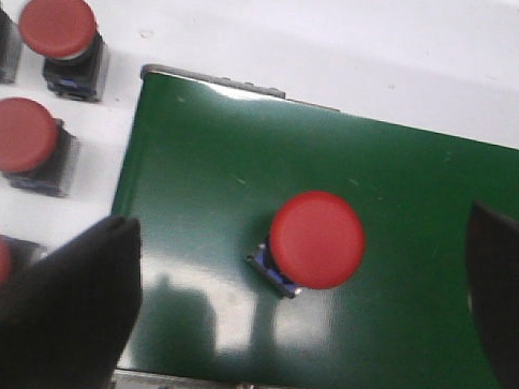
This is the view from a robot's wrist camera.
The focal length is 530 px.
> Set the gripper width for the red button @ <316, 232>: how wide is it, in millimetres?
38 mm.
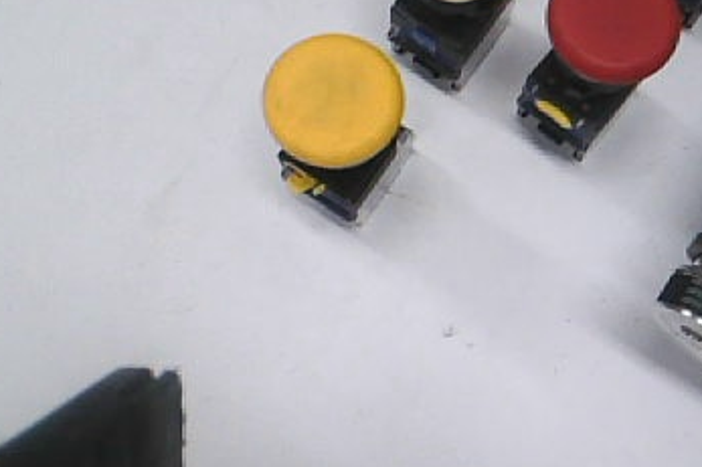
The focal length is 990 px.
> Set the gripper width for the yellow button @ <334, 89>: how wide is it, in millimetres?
37 mm.
